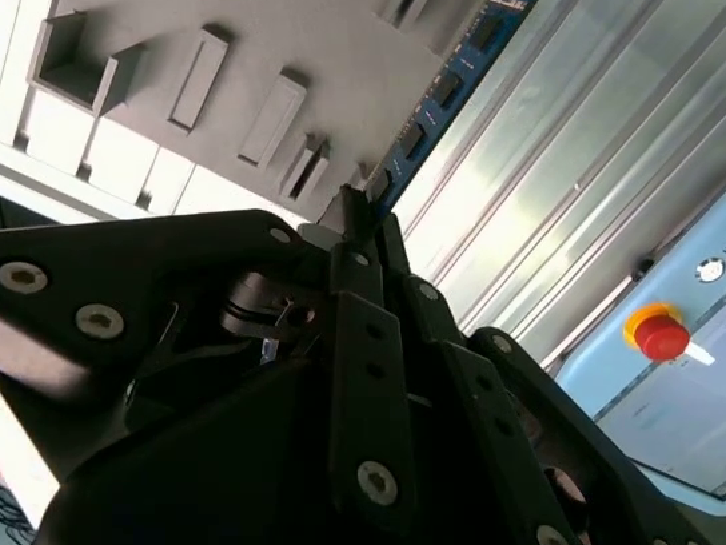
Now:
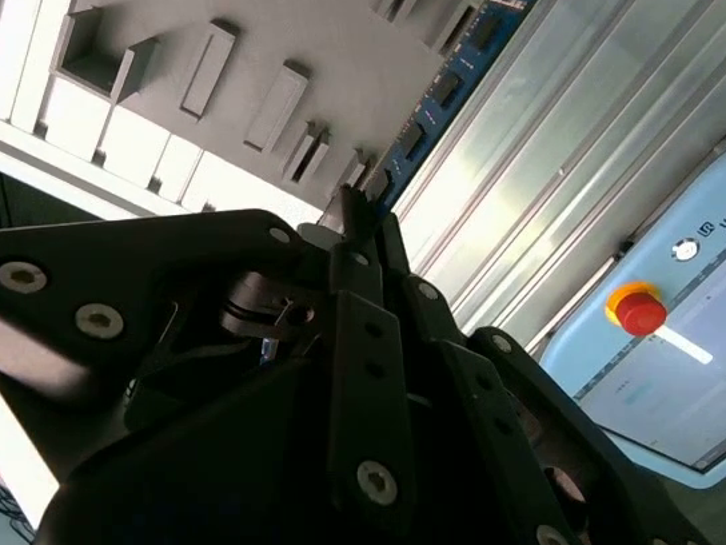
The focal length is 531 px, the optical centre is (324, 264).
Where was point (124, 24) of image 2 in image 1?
[108, 30]
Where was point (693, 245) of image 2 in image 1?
[718, 265]
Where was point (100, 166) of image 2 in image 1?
[86, 180]
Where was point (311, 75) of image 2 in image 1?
[310, 84]
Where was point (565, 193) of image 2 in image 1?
[582, 206]
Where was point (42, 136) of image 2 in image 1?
[22, 149]
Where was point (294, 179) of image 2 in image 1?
[292, 196]
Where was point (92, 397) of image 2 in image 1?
on the gripper
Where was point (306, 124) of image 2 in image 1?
[305, 137]
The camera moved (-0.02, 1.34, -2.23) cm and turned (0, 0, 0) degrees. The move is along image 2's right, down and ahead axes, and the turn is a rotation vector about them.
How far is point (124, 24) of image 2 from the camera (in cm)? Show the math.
In image 1: (108, 30)
Lens distortion: small
Without the rotation = (108, 30) rotated by (0, 0, 0) degrees = (108, 30)
Disparity in x = 108 - 124 = -16 px
Pixels from centre = 108 - 324 = -216 px
Depth = (focal length * move right - pixels from centre * move ahead) / disparity = (531 * (-0.02) - (-216) * (-2.23)) / (-16) = (-10.62 - 481.68) / (-16) = -492.3 / (-16) = 30.8 cm
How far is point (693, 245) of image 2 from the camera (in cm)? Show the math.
In image 1: (718, 265)
Lens distortion: too large to triangulate
Estimated depth ~ 34.4 cm
